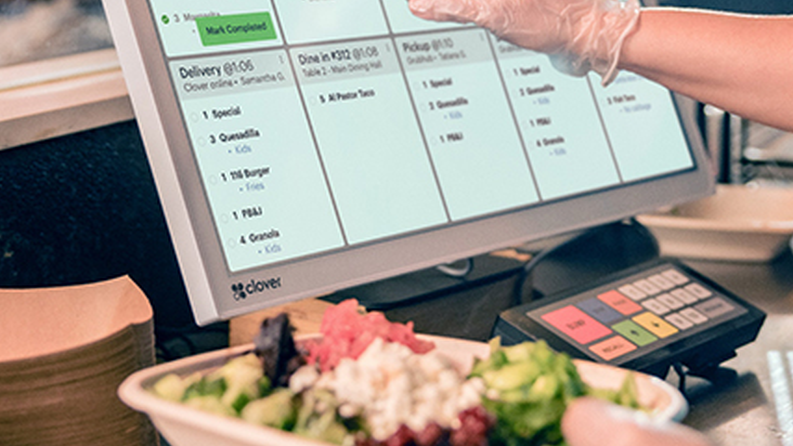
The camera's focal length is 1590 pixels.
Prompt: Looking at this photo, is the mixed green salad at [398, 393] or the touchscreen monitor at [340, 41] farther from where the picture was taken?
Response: the touchscreen monitor

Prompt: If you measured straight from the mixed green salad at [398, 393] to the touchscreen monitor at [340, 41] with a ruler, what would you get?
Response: 304 mm

